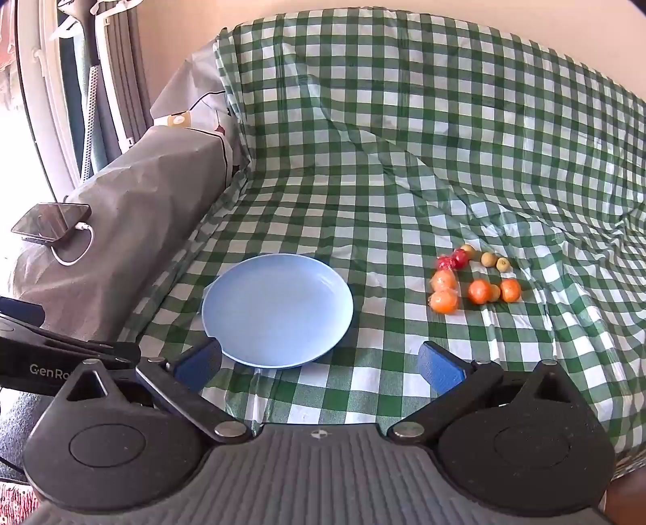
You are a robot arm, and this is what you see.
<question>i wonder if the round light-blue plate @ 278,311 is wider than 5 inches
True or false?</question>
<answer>True</answer>
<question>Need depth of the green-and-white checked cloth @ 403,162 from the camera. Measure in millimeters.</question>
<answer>I'd say 607 millimeters.</answer>
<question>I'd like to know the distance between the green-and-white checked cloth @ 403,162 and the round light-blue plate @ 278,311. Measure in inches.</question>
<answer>Just about 16.8 inches.</answer>
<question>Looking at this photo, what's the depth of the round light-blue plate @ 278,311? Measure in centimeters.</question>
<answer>Its depth is about 39.9 centimeters.</answer>
